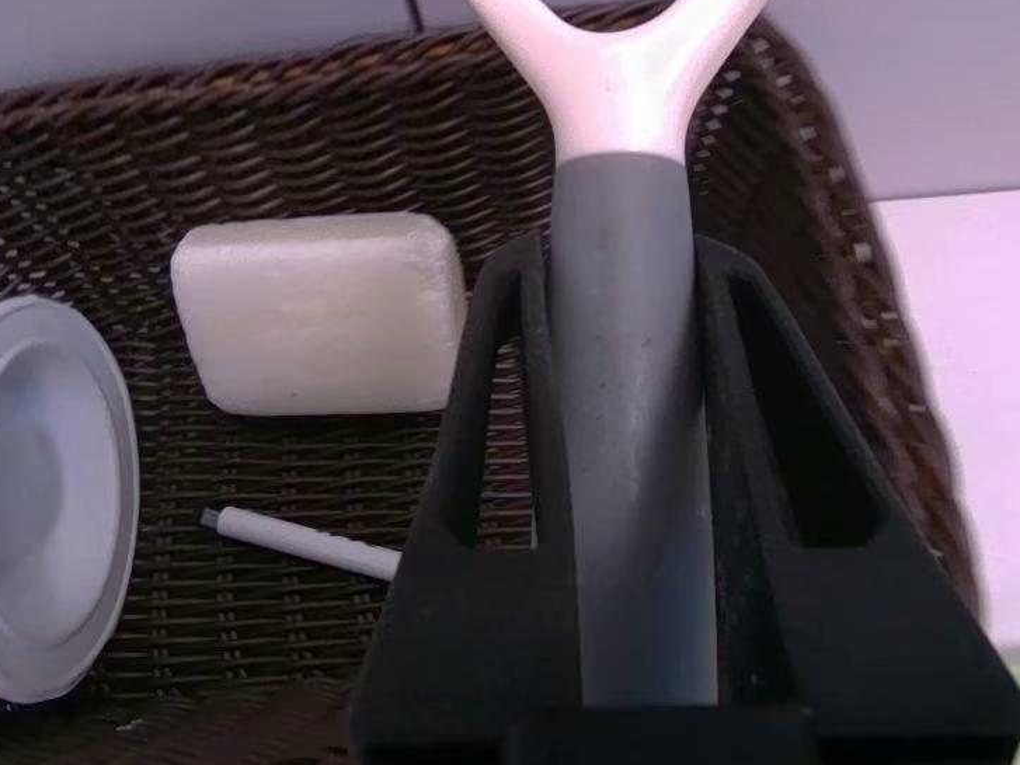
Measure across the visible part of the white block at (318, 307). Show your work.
Real span ≈ 6.5 cm
Opposite edges: (314, 218), (323, 412)
Apparent span = sqrt((323 - 314)^2 + (412 - 218)^2) = 194 px
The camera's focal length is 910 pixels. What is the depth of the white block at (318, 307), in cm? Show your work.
Depth = focal length * real span / apparent span = 910 * 6.5 / 194 = 30.5 cm
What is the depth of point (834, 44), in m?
0.277
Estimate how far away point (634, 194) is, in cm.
11.7
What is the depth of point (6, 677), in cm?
21.4
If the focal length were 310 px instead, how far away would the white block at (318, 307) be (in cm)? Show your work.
Depth = focal length * real span / apparent span = 310 * 6.5 / 194 = 10.4 cm
